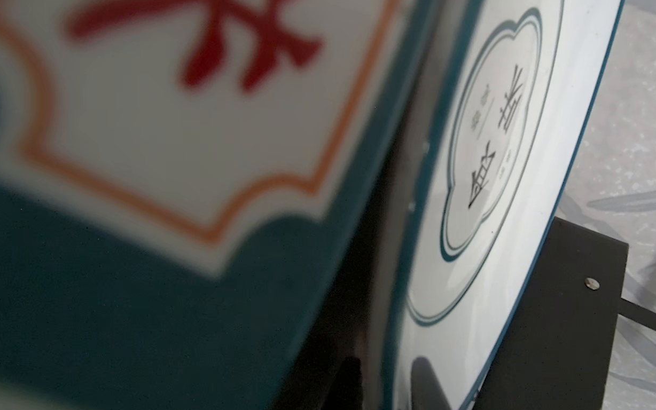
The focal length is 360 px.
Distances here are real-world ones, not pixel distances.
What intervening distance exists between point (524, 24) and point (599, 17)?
0.082 metres

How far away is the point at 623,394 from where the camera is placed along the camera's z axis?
0.466 meters

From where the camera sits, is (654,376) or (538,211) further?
(654,376)

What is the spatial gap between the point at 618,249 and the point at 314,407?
23.6cm

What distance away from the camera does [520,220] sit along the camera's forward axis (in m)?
0.160

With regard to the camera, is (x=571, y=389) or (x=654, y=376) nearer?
(x=571, y=389)

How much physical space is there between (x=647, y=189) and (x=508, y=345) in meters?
0.283

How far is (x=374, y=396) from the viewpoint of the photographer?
0.075 meters

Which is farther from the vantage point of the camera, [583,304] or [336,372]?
[583,304]

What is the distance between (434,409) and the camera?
74 mm

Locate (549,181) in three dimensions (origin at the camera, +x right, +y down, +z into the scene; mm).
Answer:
(115, -11, 170)

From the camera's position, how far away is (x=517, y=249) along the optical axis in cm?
16.8

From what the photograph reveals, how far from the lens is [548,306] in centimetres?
19.7

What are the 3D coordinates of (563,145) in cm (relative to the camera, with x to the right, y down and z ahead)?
(12.2, -2.9, 16.7)

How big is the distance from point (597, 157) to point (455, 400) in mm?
328

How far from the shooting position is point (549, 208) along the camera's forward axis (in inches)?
7.21

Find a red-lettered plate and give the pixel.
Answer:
(153, 20)

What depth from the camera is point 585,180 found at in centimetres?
36.0
